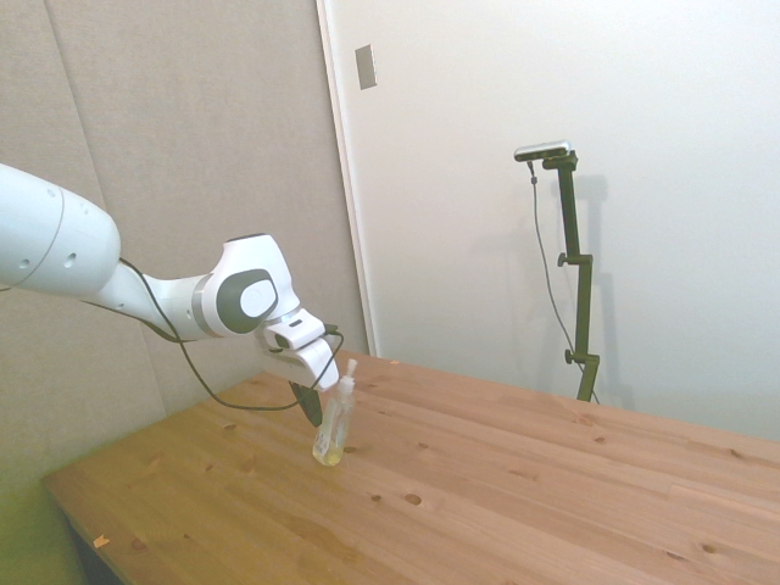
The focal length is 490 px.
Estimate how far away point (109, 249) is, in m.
0.508
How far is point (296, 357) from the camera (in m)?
0.767
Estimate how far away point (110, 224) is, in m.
0.515
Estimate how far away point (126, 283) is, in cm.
64.1
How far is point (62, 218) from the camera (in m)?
0.466
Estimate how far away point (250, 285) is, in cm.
67.4
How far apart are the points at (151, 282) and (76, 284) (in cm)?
19.0
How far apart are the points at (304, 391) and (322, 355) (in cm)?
11.1
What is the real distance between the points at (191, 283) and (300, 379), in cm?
22.7
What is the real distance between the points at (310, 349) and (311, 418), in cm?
17.0
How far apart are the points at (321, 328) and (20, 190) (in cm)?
41.2
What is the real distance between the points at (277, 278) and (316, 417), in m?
0.261
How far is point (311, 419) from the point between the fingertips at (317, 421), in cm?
1.6
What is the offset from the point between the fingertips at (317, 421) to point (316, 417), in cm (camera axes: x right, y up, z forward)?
0.0, 1.0, -1.4
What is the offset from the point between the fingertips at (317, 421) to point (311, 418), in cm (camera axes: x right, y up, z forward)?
-0.8, 0.8, -1.4
